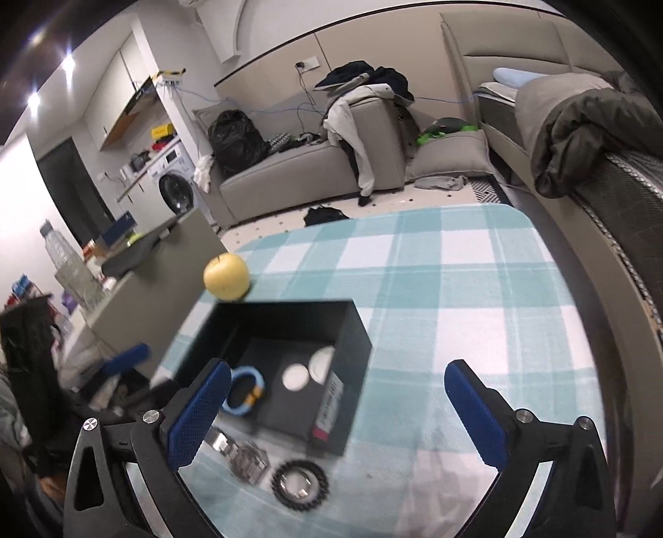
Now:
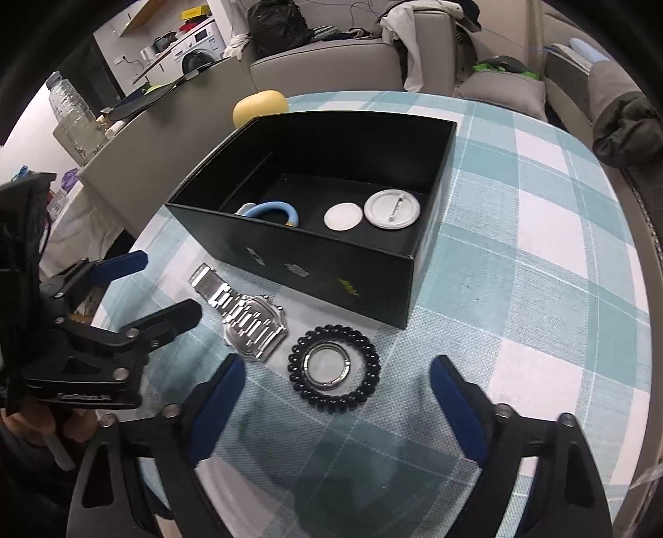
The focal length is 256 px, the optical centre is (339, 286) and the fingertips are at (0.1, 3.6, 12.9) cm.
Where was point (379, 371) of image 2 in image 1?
[328, 486]
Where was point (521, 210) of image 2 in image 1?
[440, 332]
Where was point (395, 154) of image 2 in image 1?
[320, 325]
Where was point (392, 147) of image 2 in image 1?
[316, 322]
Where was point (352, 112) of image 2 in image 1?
[281, 303]
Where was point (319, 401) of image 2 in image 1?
[294, 507]
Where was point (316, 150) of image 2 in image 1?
[268, 325]
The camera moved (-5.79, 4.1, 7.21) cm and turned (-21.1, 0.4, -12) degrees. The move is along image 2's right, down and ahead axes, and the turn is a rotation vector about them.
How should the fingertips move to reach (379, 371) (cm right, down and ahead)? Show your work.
In image 1: (328, 486)
Lens distortion: too large to triangulate
Depth ≈ 13.1 cm
Right of the camera ≈ 2.2 cm
Down from the camera ≈ 4.6 cm
Offset = (right, down, depth) − fingertips = (2.2, 4.6, 13.1) − (0.1, 3.6, 12.9) = (2.1, 1.0, 0.2) cm
Would closing now pinch that exact spot? maybe
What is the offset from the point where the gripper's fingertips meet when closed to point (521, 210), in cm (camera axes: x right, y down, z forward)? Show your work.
In image 1: (440, 332)
Lens distortion: too large to triangulate
Depth ≈ 16.8 cm
Right of the camera ≈ 15.4 cm
Down from the camera ≈ -6.4 cm
Offset = (right, down, depth) − fingertips = (15.4, -6.4, 16.8) − (0.1, 3.6, 12.9) = (15.3, -10.0, 3.9) cm
Would closing now pinch that exact spot? no
